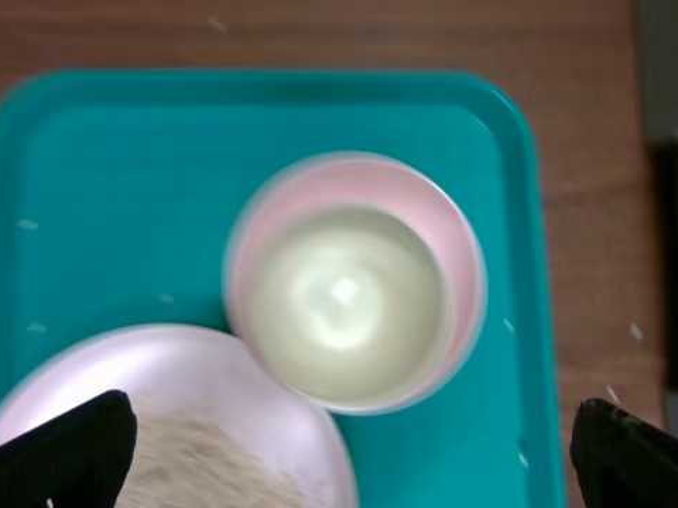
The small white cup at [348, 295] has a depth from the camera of 24.6 cm.
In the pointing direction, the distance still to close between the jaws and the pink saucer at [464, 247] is 13.0 cm.
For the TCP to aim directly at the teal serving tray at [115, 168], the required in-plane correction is 13.5 cm left and 0.4 cm up.
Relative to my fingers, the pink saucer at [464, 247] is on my right.
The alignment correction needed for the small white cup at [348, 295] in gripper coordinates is 0.4 cm left and 5.6 cm down.
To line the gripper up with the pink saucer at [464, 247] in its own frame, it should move 5.2 cm right and 2.2 cm down.
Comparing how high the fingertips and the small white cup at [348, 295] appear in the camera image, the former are lower.
